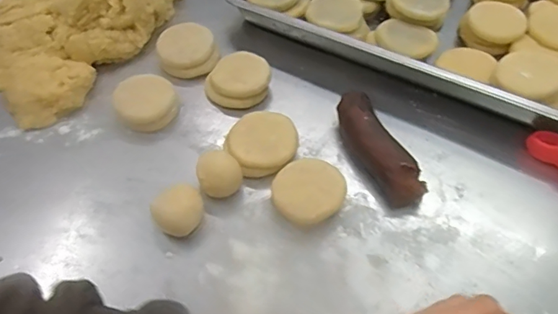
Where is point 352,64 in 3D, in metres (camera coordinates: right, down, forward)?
(0.082, -0.103, 0.540)

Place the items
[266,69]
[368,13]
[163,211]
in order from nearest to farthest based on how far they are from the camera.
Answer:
[163,211]
[266,69]
[368,13]

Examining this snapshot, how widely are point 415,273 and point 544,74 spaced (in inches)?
9.43

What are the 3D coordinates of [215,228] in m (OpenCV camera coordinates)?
(-0.056, 0.062, 0.421)

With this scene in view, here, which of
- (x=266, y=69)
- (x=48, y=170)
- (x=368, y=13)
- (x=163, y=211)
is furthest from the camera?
(x=368, y=13)

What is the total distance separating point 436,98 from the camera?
1.676ft

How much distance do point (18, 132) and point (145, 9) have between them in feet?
0.617

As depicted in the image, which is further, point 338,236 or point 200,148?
point 200,148

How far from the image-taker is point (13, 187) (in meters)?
0.445

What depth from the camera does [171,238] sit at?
1.350 ft

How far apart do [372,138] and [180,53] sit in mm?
230

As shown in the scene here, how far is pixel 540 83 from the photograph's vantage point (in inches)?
18.20

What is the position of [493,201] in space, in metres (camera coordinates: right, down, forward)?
(0.194, 0.040, 0.435)

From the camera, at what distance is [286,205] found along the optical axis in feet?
1.340

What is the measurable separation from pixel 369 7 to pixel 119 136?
326mm

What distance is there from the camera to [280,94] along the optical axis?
0.522 m

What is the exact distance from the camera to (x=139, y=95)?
0.478 meters

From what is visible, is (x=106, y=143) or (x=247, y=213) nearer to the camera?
(x=247, y=213)

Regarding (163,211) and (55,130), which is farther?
(55,130)

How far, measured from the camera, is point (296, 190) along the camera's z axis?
16.42 inches

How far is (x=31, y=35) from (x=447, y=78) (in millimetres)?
434

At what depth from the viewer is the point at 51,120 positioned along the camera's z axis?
1.593ft

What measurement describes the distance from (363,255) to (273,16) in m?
0.292
